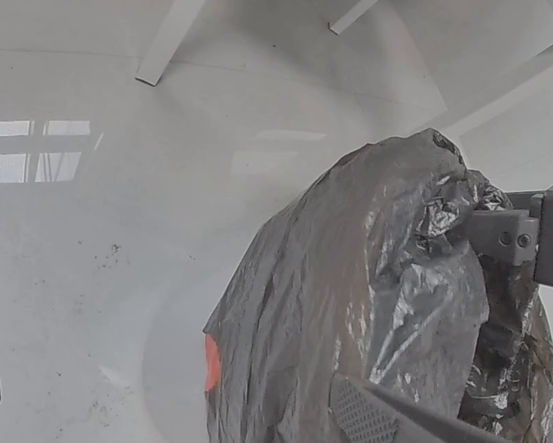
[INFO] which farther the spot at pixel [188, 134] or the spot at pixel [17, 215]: spot at pixel [188, 134]
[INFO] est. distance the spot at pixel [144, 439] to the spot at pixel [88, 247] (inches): 7.3
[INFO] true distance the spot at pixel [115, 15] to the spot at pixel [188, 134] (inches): 7.5
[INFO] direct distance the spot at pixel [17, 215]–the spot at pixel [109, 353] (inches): 5.9
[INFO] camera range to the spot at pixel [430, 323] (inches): 4.7
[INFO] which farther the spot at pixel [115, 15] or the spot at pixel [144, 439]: spot at pixel [115, 15]
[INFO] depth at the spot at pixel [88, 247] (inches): 11.6
